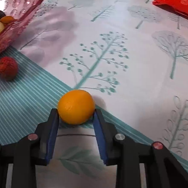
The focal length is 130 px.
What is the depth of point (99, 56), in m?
0.174
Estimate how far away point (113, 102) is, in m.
0.135
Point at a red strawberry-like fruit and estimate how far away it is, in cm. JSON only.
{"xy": [6, 68], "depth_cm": 15.1}
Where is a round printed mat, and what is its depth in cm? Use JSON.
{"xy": [79, 161], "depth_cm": 10.4}
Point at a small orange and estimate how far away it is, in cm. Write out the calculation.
Position in the image: (76, 106)
Edges: (58, 113), (94, 101)
Apparent size = √((94 - 58)² + (113 - 101)²) = 38 px
Physical size ≈ 3.4 cm
Distance = focal length · physical size / apparent size = 130 · 3.4 / 38 = 11.6 cm
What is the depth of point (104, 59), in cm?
17.1
